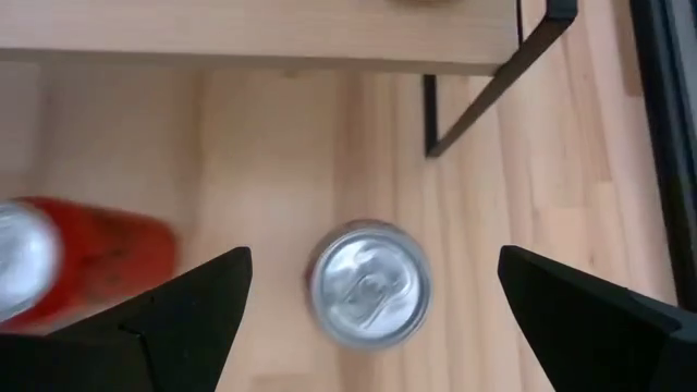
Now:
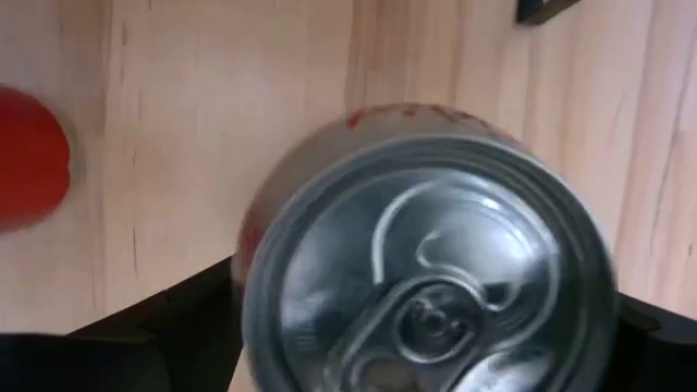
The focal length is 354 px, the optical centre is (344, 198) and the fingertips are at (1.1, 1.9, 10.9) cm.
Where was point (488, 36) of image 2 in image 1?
[411, 165]
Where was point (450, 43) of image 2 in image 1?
[390, 171]
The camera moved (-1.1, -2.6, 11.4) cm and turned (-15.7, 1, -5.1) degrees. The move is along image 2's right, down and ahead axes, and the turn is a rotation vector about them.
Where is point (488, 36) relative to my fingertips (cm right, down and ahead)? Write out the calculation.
In image 1: (411, 165)
Lens distortion: small
With the camera's turn undone = (411, 165) rotated by (15.7, -1, 5.1) degrees = (416, 69)
Parallax in x = 416 − 488 = -72 px
Pixels from centre = 416 − 344 = 72 px
Depth = (focal length × move right − pixels from centre × move ahead) / parallax = (354 × (-1.1) − 72 × 11.4) / (-72) = (-389.4 − 820.8) / (-72) = -1210.2 / (-72) = 16.8 cm
Right of the camera = (x − centre x) × depth / focal length = (488 − 344) × 16.8 / 354 = 6.8 cm
Down from the camera = (y − centre y) × depth / focal length = (36 − 198) × 16.8 / 354 = -7.7 cm
From the fingertips = (right, down, depth) − fingertips = (6.8, -7.7, 16.8) − (1.1, 1.9, 10.9) = (5.7, -9.6, 5.9) cm
Between the fingers? no
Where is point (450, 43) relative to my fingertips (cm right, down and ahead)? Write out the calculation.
In image 1: (390, 171)
Lens distortion: small
With the camera's turn undone = (390, 171) rotated by (15.7, -1, 5.1) degrees = (393, 73)
Parallax in x = 393 − 450 = -57 px
Pixels from centre = 393 − 344 = 49 px
Depth = (focal length × move right − pixels from centre × move ahead) / parallax = (354 × (-1.1) − 49 × 11.4) / (-57) = (-389.4 − 558.6) / (-57) = -948 / (-57) = 16.6 cm
Right of the camera = (x − centre x) × depth / focal length = (450 − 344) × 16.6 / 354 = 5.0 cm
Down from the camera = (y − centre y) × depth / focal length = (43 − 198) × 16.6 / 354 = -7.3 cm
From the fingertips = (right, down, depth) − fingertips = (5.0, -7.3, 16.6) − (1.1, 1.9, 10.9) = (3.9, -9.2, 5.7) cm
Between the fingers? no
